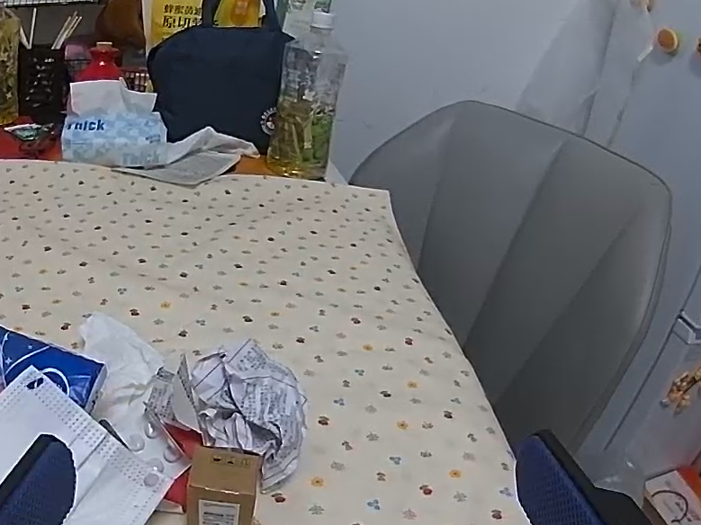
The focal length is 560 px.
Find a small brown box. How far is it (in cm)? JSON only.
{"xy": [225, 476], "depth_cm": 24.0}
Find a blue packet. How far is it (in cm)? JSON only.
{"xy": [0, 354], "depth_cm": 25.4}
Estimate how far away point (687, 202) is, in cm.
91.4
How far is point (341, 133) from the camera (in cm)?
117.6
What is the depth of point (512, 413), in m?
0.665
